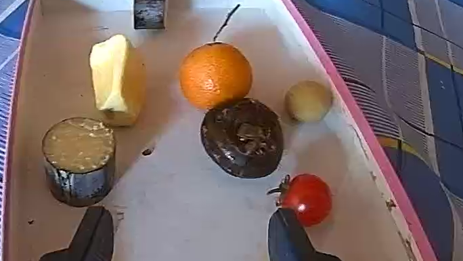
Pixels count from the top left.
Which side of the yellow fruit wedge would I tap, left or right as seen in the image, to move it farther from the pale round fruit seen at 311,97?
right
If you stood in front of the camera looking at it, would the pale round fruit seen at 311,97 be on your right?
no
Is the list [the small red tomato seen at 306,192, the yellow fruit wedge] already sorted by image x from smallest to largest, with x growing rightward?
no
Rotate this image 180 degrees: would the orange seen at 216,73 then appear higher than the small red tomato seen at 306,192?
no
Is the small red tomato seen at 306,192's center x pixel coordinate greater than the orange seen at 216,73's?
yes
